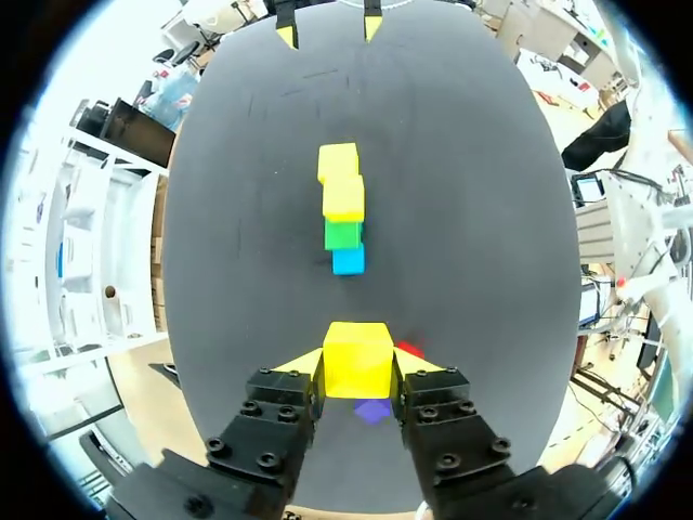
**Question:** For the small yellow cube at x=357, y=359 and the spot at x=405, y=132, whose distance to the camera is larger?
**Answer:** The spot at x=405, y=132 is more distant.

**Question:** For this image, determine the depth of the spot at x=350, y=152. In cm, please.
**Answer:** The camera is 17.0 centimeters from the spot at x=350, y=152.

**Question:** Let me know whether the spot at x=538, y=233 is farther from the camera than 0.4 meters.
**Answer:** no

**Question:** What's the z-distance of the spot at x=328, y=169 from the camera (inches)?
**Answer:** 6.7 inches or so.

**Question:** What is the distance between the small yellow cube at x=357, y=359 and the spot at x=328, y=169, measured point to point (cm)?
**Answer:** About 14.4 centimeters apart.

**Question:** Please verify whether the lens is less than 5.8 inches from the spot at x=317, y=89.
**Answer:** no

